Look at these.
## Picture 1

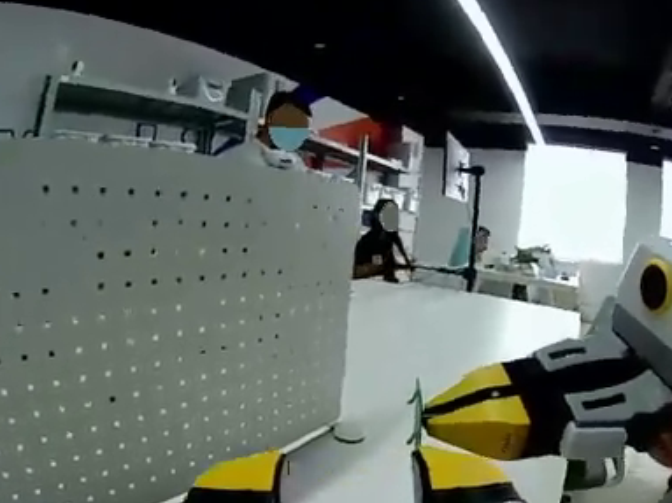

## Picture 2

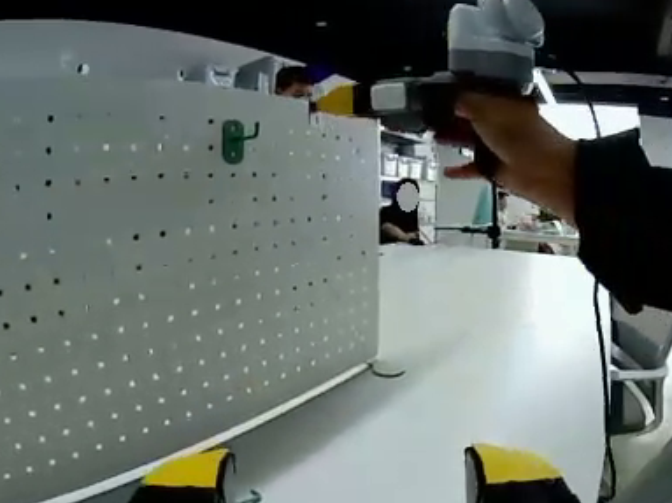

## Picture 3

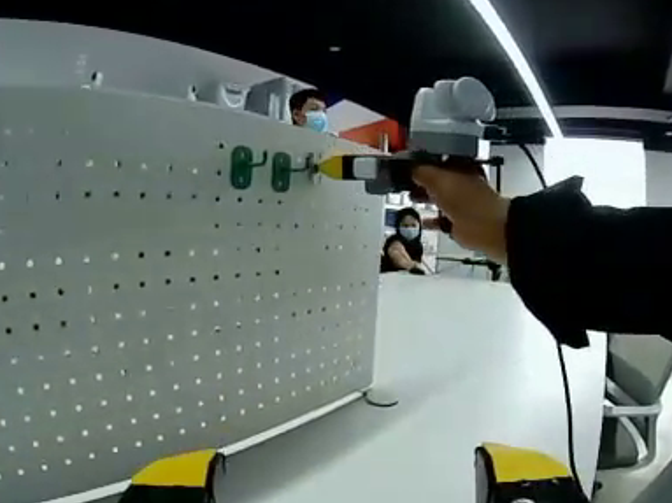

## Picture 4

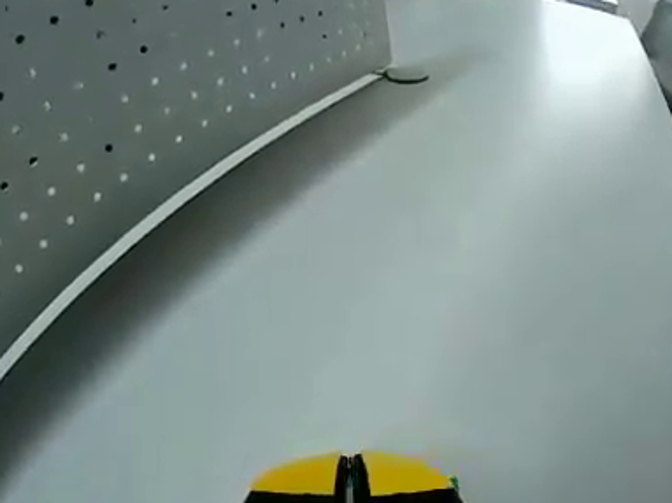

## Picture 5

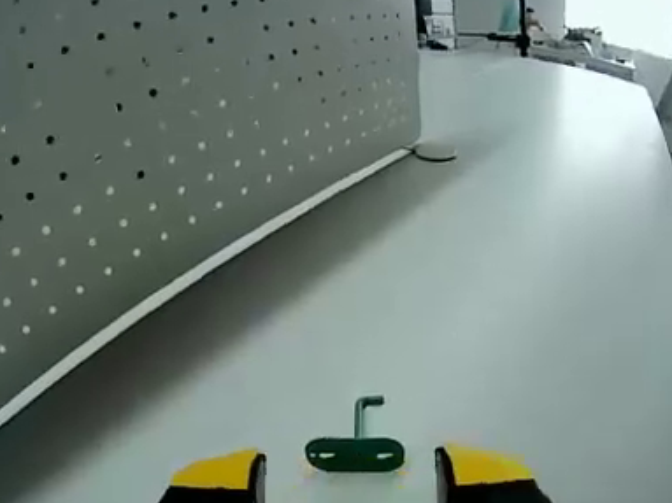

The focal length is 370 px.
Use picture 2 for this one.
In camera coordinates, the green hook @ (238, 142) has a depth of 0.4 m.
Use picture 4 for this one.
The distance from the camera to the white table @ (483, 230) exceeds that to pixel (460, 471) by 0.1 m.
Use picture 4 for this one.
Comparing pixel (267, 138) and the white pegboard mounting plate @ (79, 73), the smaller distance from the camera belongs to the white pegboard mounting plate @ (79, 73).
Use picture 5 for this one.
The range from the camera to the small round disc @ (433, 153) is 0.4 m.
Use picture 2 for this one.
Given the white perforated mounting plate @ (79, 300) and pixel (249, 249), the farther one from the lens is pixel (249, 249).
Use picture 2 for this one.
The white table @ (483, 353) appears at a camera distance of 0.6 m.
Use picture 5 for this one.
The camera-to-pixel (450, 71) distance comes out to 1.0 m.
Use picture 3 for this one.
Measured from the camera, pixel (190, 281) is 0.3 m away.
